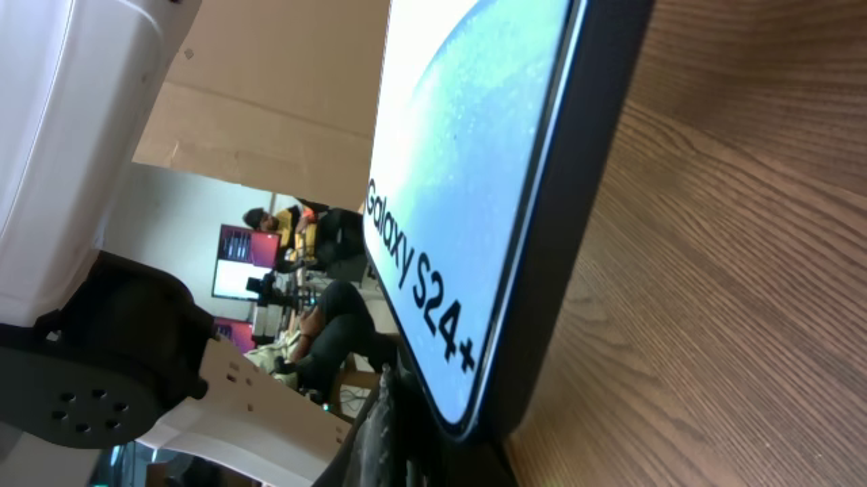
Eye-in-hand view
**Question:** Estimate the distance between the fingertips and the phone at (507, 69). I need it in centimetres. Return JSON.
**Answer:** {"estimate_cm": 7.1}

